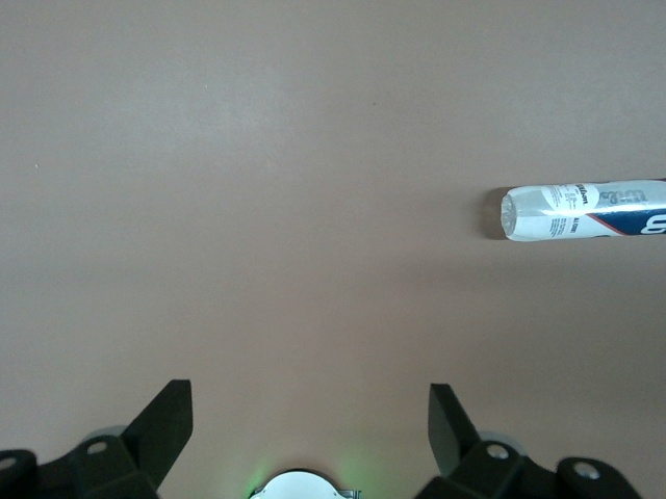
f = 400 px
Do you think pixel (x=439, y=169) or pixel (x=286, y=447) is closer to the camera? pixel (x=439, y=169)
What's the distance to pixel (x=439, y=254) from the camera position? about 60.4 cm
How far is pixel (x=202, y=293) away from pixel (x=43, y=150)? about 31.4 cm
